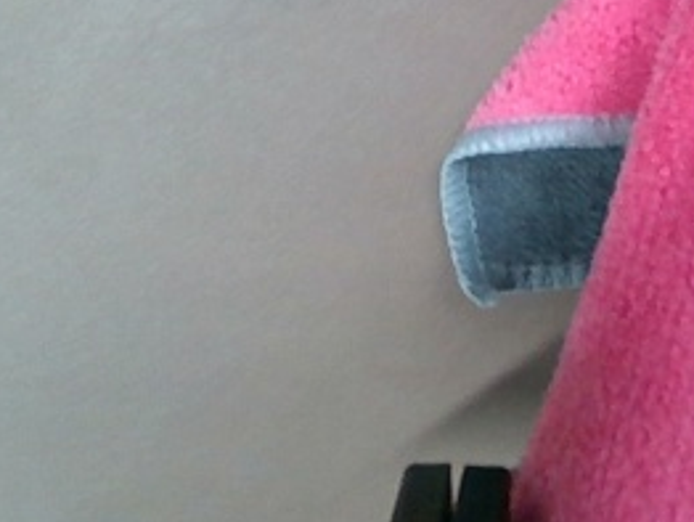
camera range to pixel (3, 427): 26.0 centimetres
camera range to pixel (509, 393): 22.5 centimetres
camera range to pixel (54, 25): 21.3 centimetres
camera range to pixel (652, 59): 17.7 centimetres
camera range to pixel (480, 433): 23.1 centimetres
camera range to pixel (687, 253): 15.2 centimetres
